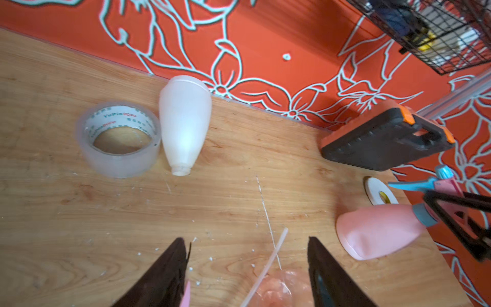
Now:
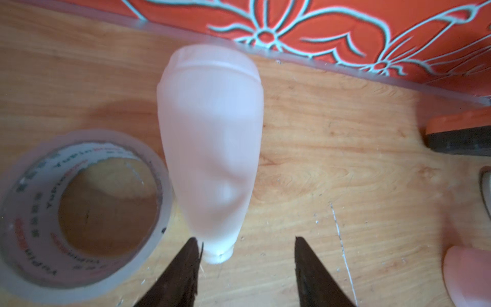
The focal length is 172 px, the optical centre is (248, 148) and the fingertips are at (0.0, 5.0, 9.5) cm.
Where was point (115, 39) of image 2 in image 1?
[137, 78]
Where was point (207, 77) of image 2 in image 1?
[185, 85]
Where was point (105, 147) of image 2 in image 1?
[130, 112]
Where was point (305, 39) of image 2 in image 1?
[244, 93]
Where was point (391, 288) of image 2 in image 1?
[297, 229]
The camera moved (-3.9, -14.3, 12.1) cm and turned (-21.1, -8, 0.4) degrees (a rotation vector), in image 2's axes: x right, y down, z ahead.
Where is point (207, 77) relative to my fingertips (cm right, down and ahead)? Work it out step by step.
In image 1: (185, 85)
Lens distortion: small, but non-square pixels can throw off triangulation
Depth by eye: about 10.8 cm
Right of the camera: about -2.6 cm
Down from the camera: about -4.2 cm
From the fingertips = (right, down, depth) - fingertips = (-2.6, -4.2, 10.8) - (0.0, 5.0, 9.5) = (-2.6, -9.2, 1.3) cm
Between the fingers? no
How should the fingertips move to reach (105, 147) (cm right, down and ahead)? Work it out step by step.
In image 1: (130, 112)
Lens distortion: small
Corrected for the turn = (130, 112) rotated by (21.1, 8, -0.4) degrees = (147, 44)
Shift in y = 44 - 147 = -103 px
Pixels from centre = 44 - 148 = -104 px
Depth = (focal length * move down - pixels from centre * move ahead) / shift = (172 * (-14.3) - (-104) * 12.1) / (-103) = (-2459.6 - (-1258.4)) / (-103) = -1201.2 / (-103) = 11.7 cm
Right of the camera = (x - centre x) * depth / focal length = (105 - 248) * 11.7 / 172 = -9.7 cm
Down from the camera = (y - centre y) * depth / focal length = (147 - 148) * 11.7 / 172 = -0.1 cm
From the fingertips = (right, down, depth) - fingertips = (-9.7, -0.1, 11.7) - (0.0, 5.0, 9.5) = (-9.7, -5.1, 2.2) cm
Between the fingers? no
